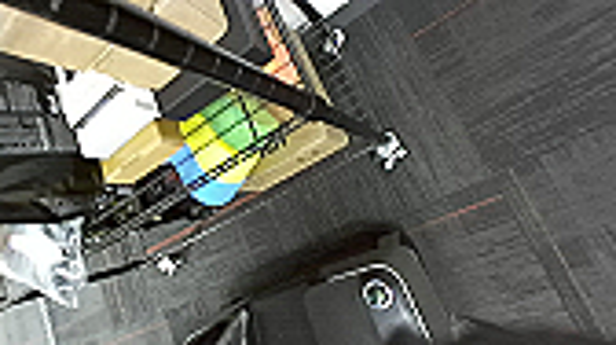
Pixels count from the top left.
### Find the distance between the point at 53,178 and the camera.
approx. 0.538 metres

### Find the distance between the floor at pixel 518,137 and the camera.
approx. 0.772 metres

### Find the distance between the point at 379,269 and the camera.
approx. 0.654 metres

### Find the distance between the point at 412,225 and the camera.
approx. 0.881 metres

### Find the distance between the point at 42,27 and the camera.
approx. 0.301 metres

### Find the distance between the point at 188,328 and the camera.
approx. 1.227 metres

